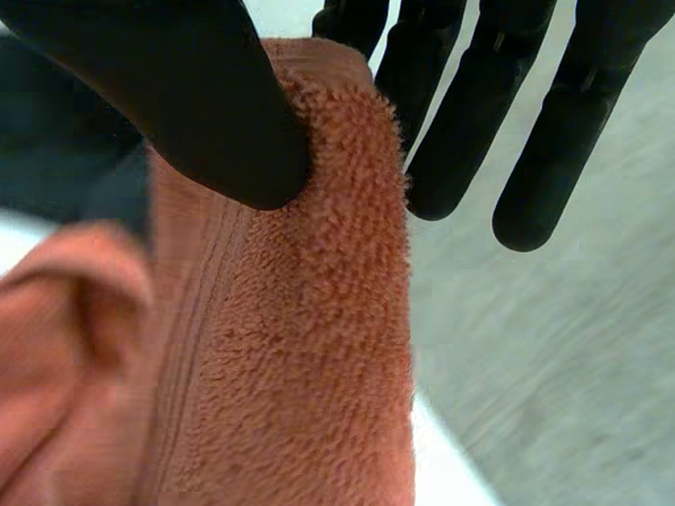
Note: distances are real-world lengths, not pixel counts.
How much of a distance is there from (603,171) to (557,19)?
0.27 metres

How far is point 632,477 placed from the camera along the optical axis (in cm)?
56.5

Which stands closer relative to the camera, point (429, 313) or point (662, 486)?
point (662, 486)

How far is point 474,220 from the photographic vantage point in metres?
0.77

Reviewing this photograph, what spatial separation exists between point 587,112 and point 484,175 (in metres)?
0.68

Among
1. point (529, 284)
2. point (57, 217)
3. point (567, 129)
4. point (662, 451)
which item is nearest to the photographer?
point (567, 129)

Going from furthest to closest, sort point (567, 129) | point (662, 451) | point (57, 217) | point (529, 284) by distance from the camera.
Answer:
point (529, 284), point (662, 451), point (57, 217), point (567, 129)

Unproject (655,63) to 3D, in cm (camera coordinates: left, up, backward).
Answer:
(-42.5, 25.3, -65.8)

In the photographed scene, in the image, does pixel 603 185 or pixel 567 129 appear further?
pixel 603 185

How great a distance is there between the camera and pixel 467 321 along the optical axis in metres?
0.73

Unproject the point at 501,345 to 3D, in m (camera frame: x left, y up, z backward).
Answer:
(-0.222, -0.124, -0.693)

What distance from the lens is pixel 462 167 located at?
140 millimetres

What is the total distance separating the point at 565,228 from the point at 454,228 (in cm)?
16.4

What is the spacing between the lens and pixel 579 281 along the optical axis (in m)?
0.65

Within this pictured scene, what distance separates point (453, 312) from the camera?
2.456 ft

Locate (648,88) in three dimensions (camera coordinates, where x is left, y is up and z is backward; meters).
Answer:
(-0.413, 0.219, -0.657)

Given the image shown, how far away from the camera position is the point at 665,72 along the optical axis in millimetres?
648

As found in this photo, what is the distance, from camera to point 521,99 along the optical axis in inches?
30.16

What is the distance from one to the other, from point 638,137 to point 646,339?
262mm

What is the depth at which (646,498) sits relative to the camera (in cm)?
55.2

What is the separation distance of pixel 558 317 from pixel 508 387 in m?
0.11

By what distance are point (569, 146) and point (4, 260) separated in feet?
1.32
